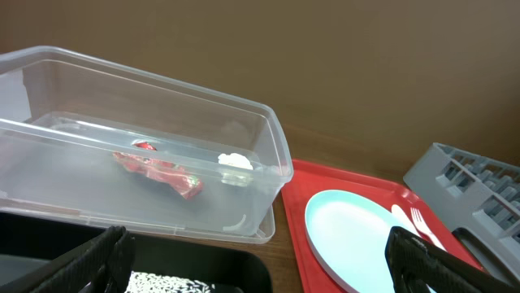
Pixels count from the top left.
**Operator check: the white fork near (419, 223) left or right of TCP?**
right

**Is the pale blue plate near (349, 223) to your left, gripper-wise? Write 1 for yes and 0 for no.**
0

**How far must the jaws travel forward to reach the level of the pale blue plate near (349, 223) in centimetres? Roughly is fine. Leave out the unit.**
23

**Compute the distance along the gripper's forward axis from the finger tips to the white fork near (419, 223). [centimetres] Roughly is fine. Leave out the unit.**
27

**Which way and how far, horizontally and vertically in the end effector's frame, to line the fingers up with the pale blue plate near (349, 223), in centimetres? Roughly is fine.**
right 13 / down 20

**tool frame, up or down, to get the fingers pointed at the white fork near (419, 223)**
down

